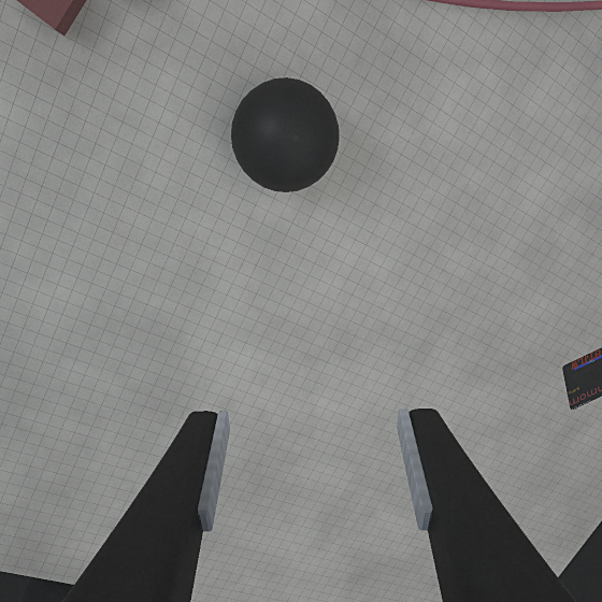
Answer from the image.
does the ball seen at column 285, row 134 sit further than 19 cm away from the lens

yes

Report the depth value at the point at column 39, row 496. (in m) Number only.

0.383

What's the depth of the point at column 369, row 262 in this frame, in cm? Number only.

37.2

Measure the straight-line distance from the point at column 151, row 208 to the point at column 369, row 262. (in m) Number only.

0.165

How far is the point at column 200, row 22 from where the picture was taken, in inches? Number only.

11.7

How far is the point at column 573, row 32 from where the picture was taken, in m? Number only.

0.344

